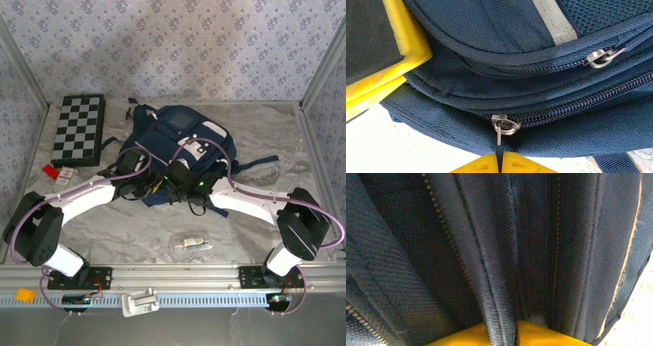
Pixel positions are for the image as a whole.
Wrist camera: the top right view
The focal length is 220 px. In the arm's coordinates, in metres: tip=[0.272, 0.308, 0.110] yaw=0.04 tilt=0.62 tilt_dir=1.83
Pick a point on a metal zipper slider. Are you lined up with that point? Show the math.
Metal zipper slider: pixel (504, 125)
Going straight down, the gripper lands at: (508, 152)
Error right in the picture: about -0.001 m
Error up in the picture: about 0.015 m
Picture right, in the arm's axes = (cos(yaw), sin(yaw)) = (cos(0.04), sin(0.04)) = (0.999, 0.040)
Picture up, in the arm's axes = (-sin(yaw), cos(yaw)) = (-0.040, 0.999)
Move = error right * picture right + error up * picture up = -0.001 * (0.999, 0.040) + 0.015 * (-0.040, 0.999) = (-0.002, 0.015) m
New position = tip + move = (0.272, 0.308) + (-0.002, 0.015) = (0.270, 0.323) m
Length of the move = sqrt((-0.002)^2 + 0.015^2) = 0.015 m
Lined up (within 0.02 m)? 0.015 < 0.02, so yes
